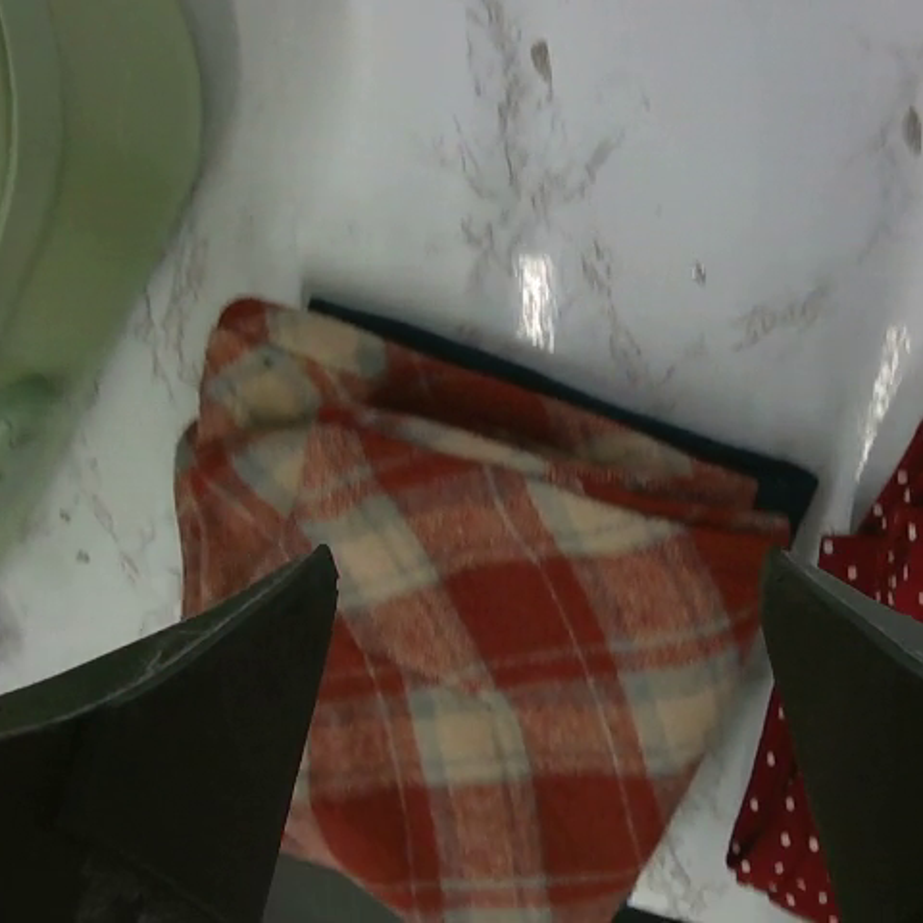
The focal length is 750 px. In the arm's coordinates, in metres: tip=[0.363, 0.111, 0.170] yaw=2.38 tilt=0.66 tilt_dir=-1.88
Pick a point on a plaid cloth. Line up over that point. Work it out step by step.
Plaid cloth: at (547, 623)
Spot straight below the gripper: (677, 411)
Error right in the image ≈ -0.035 m
Error up in the image ≈ -0.069 m
Image right, in the arm's axes = (cos(yaw), sin(yaw)) = (cos(2.38), sin(2.38)) = (-0.724, 0.690)
Image up, in the arm's axes = (-sin(yaw), cos(yaw)) = (-0.690, -0.724)
Move = error right · image right + error up · image up = -0.035 · (-0.724, 0.690) + (-0.069) · (-0.690, -0.724) = (0.073, 0.026) m
Target = tip + move = (0.363, 0.111) + (0.073, 0.026) = (0.436, 0.137) m
Distance to move = √(0.073² + 0.026²) = 0.077 m
Lined up before moving (within 0.02 m)? 0.077 ≥ 0.02, so no
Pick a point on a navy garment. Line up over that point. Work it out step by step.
Navy garment: at (785, 485)
Spot straight below the gripper: (677, 411)
Error right in the image ≈ 0.042 m
Error up in the image ≈ -0.022 m
Image right, in the arm's axes = (cos(yaw), sin(yaw)) = (cos(2.38), sin(2.38)) = (-0.724, 0.690)
Image up, in the arm's axes = (-sin(yaw), cos(yaw)) = (-0.690, -0.724)
Move = error right · image right + error up · image up = 0.042 · (-0.724, 0.690) + (-0.022) · (-0.690, -0.724) = (-0.015, 0.045) m
Target = tip + move = (0.363, 0.111) + (-0.015, 0.045) = (0.348, 0.156) m
Distance to move = √((-0.015)² + 0.045²) = 0.047 m
Lined up before moving (within 0.02 m)? 0.047 ≥ 0.02, so no
